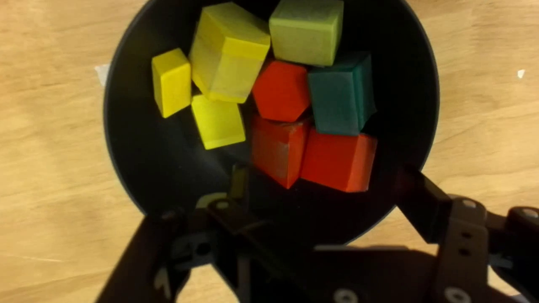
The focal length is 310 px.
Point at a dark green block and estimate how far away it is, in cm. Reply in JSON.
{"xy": [334, 100], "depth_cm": 17.2}
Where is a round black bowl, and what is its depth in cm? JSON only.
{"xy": [168, 155], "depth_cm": 19.9}
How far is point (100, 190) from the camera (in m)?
0.235
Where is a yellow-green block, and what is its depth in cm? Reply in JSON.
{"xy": [305, 39], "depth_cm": 16.0}
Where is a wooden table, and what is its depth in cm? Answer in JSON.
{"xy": [55, 160], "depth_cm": 22.2}
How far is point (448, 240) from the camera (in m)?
0.091
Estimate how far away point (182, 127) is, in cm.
20.7
